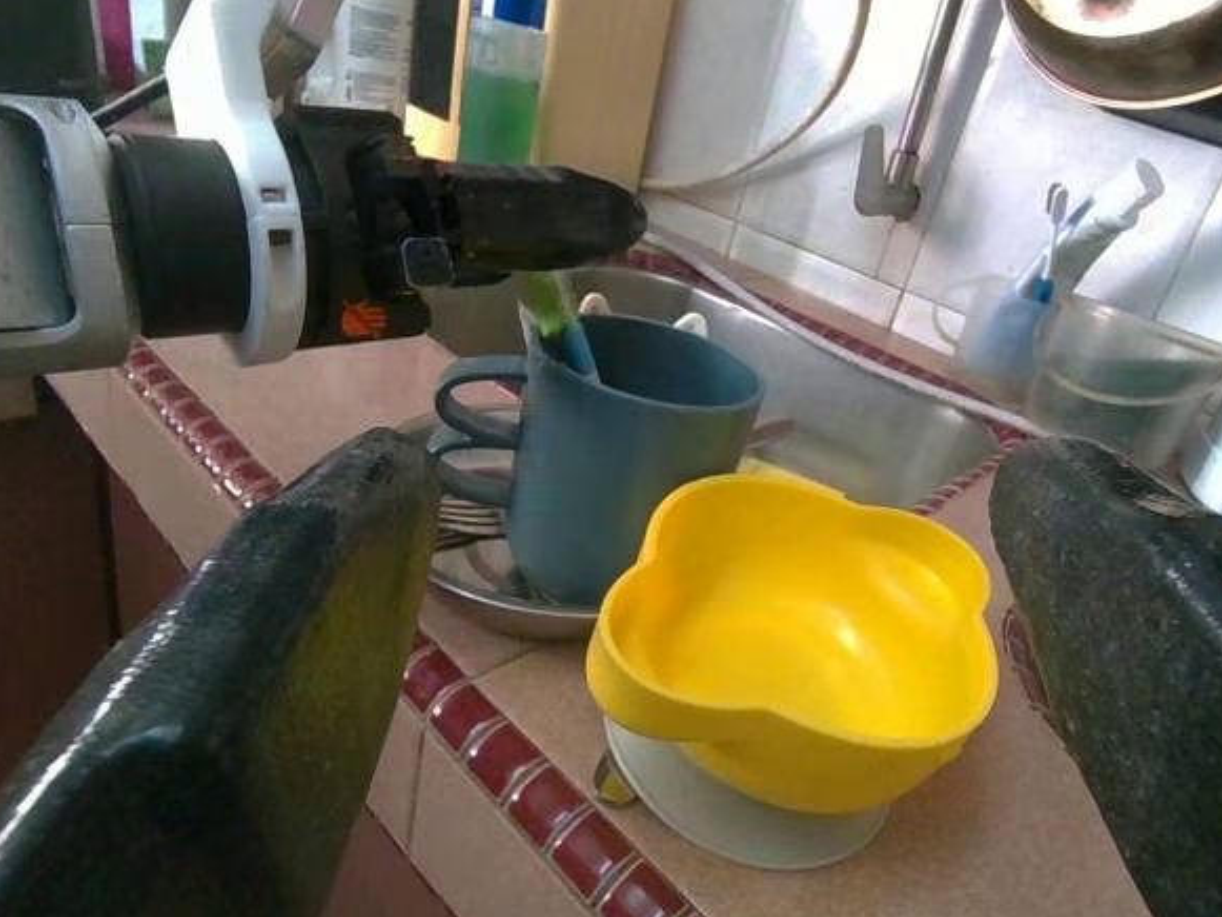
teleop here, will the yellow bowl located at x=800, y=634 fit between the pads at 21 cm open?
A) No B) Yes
B) Yes
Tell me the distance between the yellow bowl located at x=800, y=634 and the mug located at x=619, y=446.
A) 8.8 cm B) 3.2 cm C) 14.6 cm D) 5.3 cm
A) 8.8 cm
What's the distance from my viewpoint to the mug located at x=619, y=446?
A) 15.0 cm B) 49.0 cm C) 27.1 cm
C) 27.1 cm
